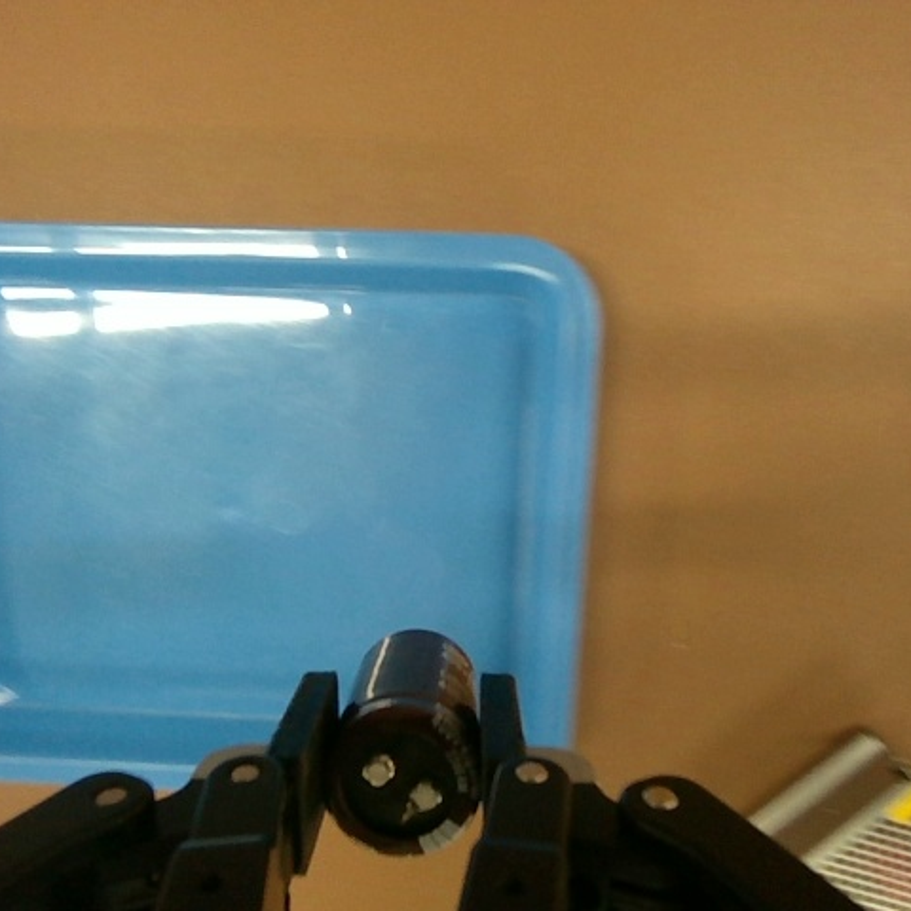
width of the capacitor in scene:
2.6 cm
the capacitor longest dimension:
4.7 cm
